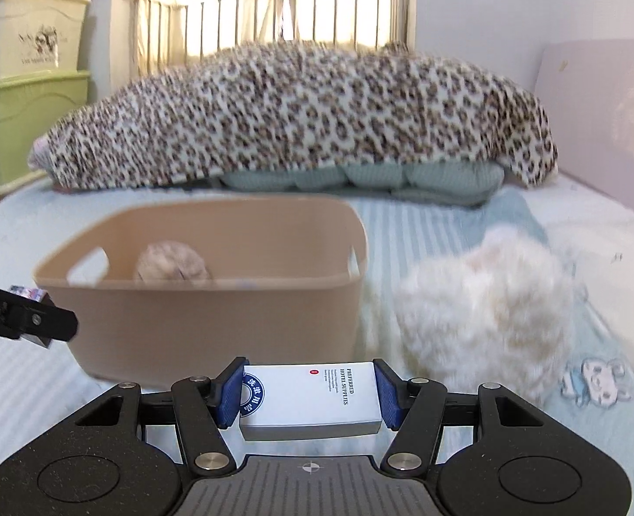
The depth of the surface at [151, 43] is 142 cm.
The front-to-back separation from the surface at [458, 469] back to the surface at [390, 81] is 56 cm.
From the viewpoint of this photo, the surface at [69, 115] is 79 cm away.
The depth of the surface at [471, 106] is 58 cm.
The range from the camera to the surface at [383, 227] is 56 cm.
